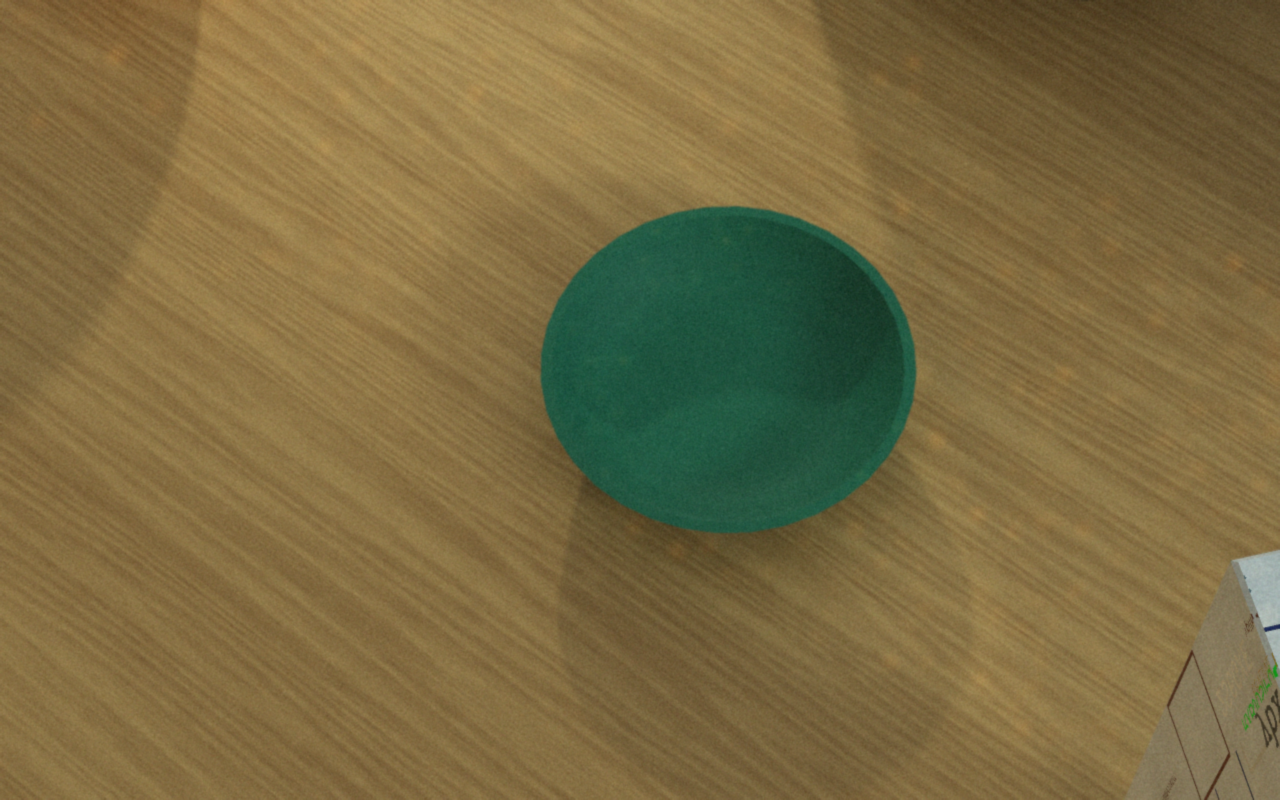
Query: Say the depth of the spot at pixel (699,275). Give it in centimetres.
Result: 64.0
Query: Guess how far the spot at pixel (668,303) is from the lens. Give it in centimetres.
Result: 63.9
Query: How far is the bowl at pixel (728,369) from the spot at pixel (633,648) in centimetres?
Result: 8.1
